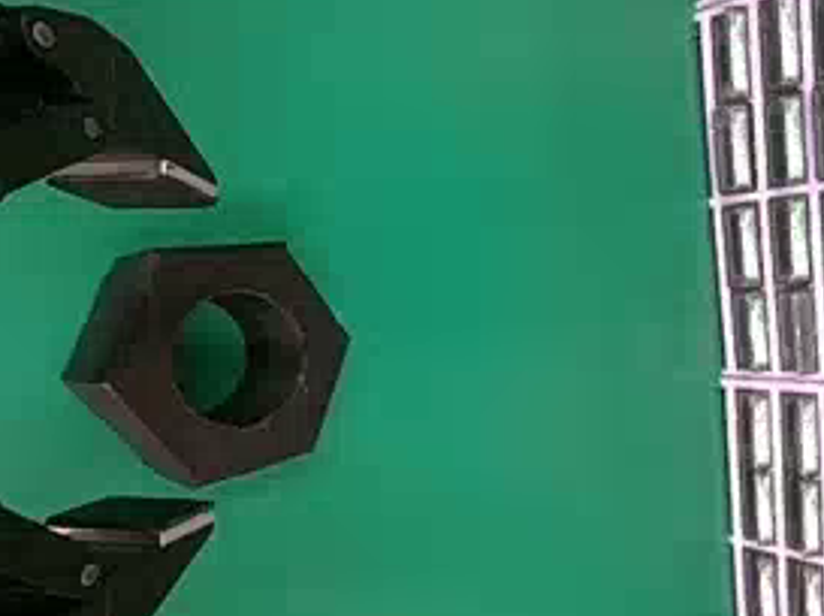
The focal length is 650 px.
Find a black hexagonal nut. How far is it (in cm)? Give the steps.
Position in the image: (209, 445)
Edges: (95, 307), (326, 403)
Apparent span = √((326 - 95)² + (403 - 307)²) = 250 px
True span ≈ 9.2 cm
Depth = focal length × true span / apparent span = 650 × 9.2 / 250 = 23.9 cm
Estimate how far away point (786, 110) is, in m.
0.531
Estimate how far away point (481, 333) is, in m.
0.395
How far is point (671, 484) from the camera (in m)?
0.562
